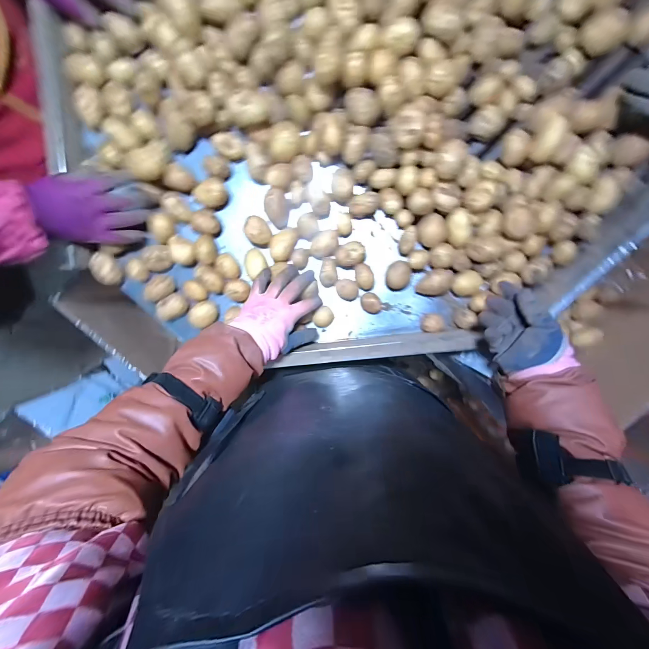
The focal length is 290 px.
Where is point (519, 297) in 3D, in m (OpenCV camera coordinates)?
(0.268, -0.037, 0.395)

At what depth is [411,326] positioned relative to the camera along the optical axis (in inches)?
21.10

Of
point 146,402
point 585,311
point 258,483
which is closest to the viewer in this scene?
point 258,483

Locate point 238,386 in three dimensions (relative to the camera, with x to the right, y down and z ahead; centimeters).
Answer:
(-11.0, 8.0, 37.1)

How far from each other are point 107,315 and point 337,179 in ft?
2.263

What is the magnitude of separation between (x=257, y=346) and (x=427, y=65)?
0.490m

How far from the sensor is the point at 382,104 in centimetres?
44.8

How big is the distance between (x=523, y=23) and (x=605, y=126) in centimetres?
20.6

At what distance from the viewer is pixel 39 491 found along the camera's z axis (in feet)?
0.703

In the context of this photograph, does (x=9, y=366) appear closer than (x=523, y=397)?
No

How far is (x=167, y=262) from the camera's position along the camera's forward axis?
514 millimetres

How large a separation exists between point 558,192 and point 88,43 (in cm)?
78.5

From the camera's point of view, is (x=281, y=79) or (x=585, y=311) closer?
(x=281, y=79)

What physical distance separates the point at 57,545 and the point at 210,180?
48.0 cm

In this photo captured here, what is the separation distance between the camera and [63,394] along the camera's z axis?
0.840 meters

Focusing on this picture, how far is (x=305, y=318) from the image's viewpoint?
0.520 meters

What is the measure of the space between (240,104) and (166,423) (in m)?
0.452

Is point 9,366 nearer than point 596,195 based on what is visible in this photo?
No

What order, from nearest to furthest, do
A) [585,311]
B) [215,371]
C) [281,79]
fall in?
[215,371]
[281,79]
[585,311]

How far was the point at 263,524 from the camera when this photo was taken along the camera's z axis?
151mm

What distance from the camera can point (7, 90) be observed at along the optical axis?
0.434 meters

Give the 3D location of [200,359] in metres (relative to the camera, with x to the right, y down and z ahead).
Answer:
(-0.150, 0.043, 0.348)

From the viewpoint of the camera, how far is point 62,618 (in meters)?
0.138
